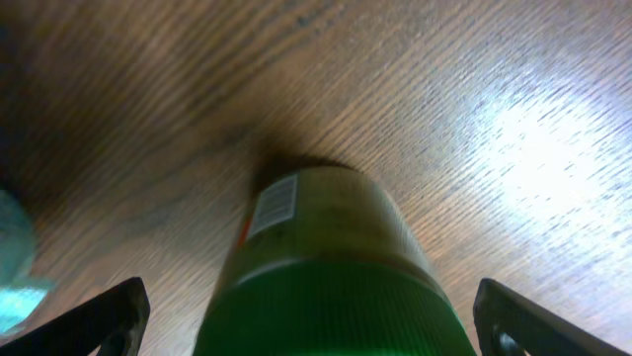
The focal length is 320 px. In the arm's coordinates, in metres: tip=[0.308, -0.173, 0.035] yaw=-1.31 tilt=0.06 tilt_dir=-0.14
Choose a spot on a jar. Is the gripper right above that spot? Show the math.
Jar: pixel (327, 257)
Spot straight below the gripper: (310, 222)
Error right in the image ≈ 0.003 m
Error up in the image ≈ 0.027 m, after correcting for the viewing angle (in raw pixels, the point is below the landing spot)
Image right, in the arm's axes = (cos(yaw), sin(yaw)) = (cos(-1.31), sin(-1.31)) = (0.258, -0.966)
Image up, in the arm's axes = (-sin(yaw), cos(yaw)) = (0.966, 0.258)
Move = error right × image right + error up × image up = 0.003 × (0.258, -0.966) + 0.027 × (0.966, 0.258) = (0.027, 0.004) m
New position = tip + move = (0.308, -0.173) + (0.027, 0.004) = (0.335, -0.169) m
Length of the move = √(0.027² + 0.004²) = 0.027 m
Lined up (within 0.02 m)? 0.027 ≥ 0.02, so no
